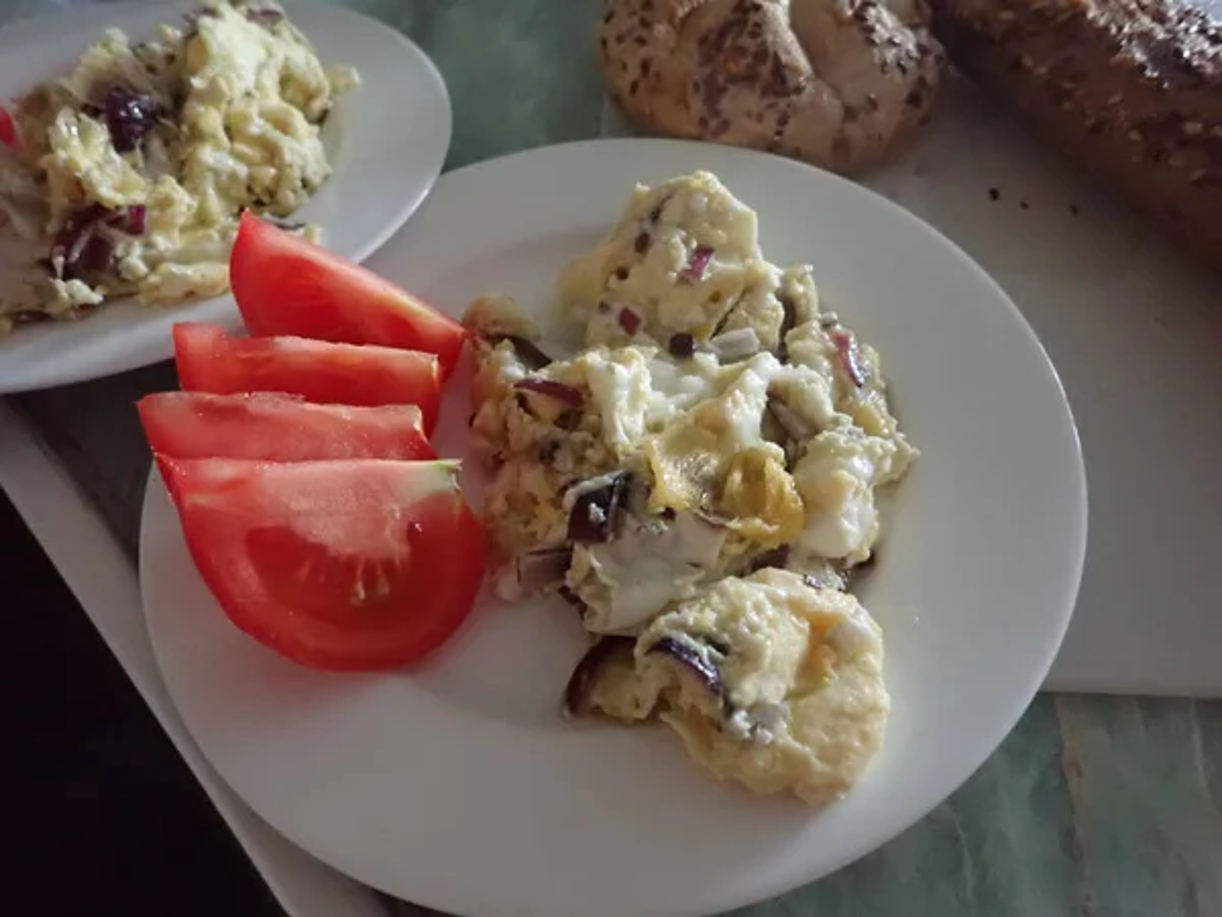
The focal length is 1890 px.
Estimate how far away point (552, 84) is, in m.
0.643
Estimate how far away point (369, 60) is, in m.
0.609
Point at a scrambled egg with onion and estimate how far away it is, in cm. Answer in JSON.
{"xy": [699, 490], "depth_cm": 46.6}
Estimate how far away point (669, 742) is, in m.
0.442
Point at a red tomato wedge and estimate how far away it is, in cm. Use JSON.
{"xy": [332, 555], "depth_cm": 45.3}
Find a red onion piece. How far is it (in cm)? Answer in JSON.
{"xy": [90, 239], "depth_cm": 53.5}
